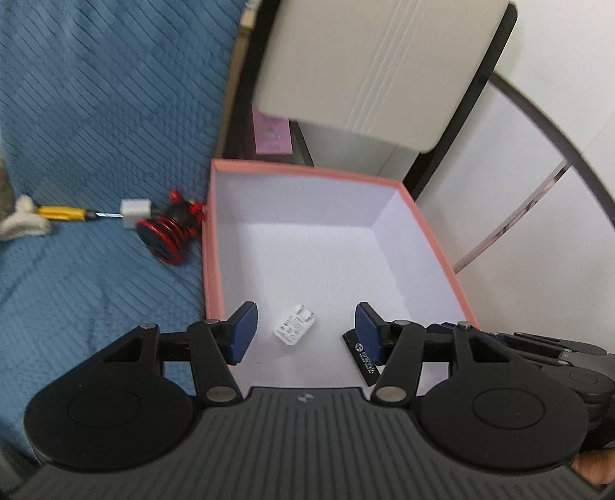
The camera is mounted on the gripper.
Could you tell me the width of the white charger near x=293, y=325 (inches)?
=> 1.1 in
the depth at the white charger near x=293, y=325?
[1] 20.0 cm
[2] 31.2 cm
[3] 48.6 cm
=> [2]
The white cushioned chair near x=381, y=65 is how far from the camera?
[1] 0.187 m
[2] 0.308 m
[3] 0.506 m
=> [2]
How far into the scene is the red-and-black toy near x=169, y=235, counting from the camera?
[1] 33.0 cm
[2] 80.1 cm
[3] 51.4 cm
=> [1]
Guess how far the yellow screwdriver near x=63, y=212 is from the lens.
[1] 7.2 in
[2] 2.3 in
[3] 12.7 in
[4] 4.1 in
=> [3]
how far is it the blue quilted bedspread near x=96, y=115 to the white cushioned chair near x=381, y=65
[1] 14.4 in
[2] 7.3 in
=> [1]
